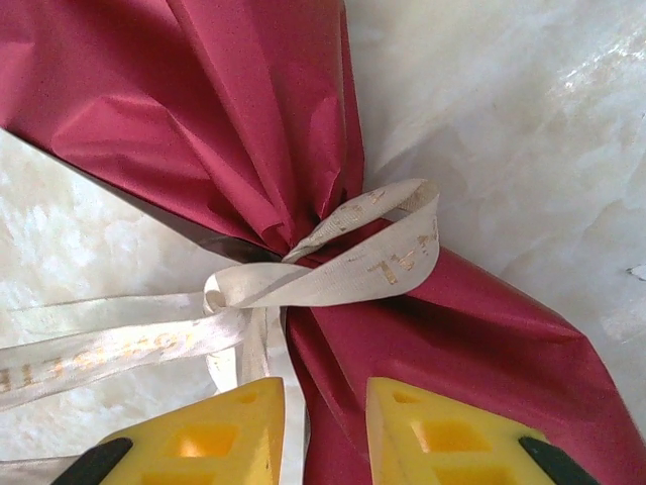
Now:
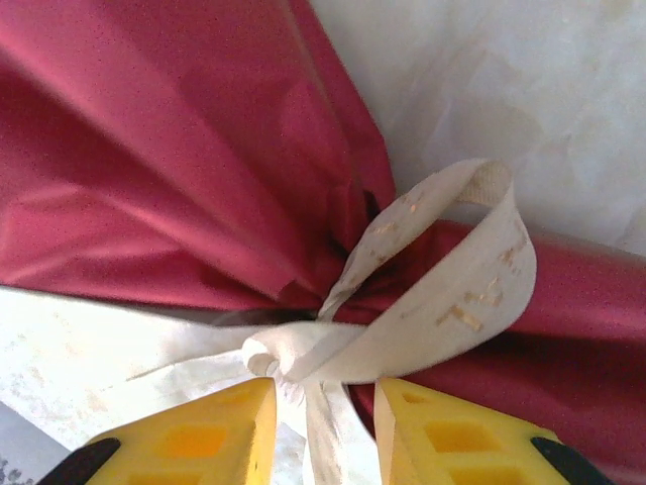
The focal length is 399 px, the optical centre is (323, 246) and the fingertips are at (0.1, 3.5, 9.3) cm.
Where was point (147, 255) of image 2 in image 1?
[177, 174]
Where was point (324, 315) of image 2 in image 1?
[287, 260]
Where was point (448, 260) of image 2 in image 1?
[389, 229]
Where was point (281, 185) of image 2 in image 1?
[298, 156]
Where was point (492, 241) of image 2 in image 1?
[417, 226]
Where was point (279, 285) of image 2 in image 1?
[266, 225]
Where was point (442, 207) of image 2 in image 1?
[394, 204]
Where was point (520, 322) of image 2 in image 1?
[418, 290]
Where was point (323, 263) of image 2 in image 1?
[301, 221]
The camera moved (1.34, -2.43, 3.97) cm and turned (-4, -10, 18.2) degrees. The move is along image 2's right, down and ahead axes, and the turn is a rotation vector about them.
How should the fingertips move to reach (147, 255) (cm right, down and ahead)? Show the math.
Same point in image 1: (177, 174)
Lens distortion: small
With the camera's turn undone = (177, 174) rotated by (4, 10, -18.2) degrees = (231, 187)
Parallax in x = 231 - 147 = 84 px
Pixels from centre = 231 - 323 = -92 px
Depth = (focal length × move right - pixels from centre × move ahead) / parallax = (399 × 1.34 - (-92) × 3.97) / 84 = (534.66 - (-365.24)) / 84 = 899.9 / 84 = 10.7 cm
Right of the camera = (x - centre x) × depth / focal length = (147 - 323) × 10.7 / 399 = -4.7 cm
Down from the camera = (y - centre y) × depth / focal length = (255 - 246) × 10.7 / 399 = 0.2 cm
Offset = (right, down, depth) - fingertips = (-4.7, 0.2, 10.7) - (0.1, 3.5, 9.3) = (-4.8, -3.3, 1.4) cm
Between the fingers? no
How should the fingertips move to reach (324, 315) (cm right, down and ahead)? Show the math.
Same point in image 1: (287, 260)
Lens distortion: small
With the camera's turn undone = (287, 260) rotated by (4, 10, -18.2) degrees = (357, 232)
Parallax in y = 232 - 315 = -83 px
Pixels from centre = 232 - 246 = -14 px
Depth = (focal length × move down - pixels from centre × move ahead) / parallax = (399 × (-2.43) - (-14) × 3.97) / (-83) = (-969.57 - (-55.58)) / (-83) = -913.99 / (-83) = 11.0 cm
Right of the camera = (x - centre x) × depth / focal length = (324 - 323) × 11.0 / 399 = 0.0 cm
Down from the camera = (y - centre y) × depth / focal length = (315 - 246) × 11.0 / 399 = 1.9 cm
Offset = (right, down, depth) - fingertips = (0.0, 1.9, 11.0) - (0.1, 3.5, 9.3) = (-0.1, -1.6, 1.7) cm
Between the fingers? no
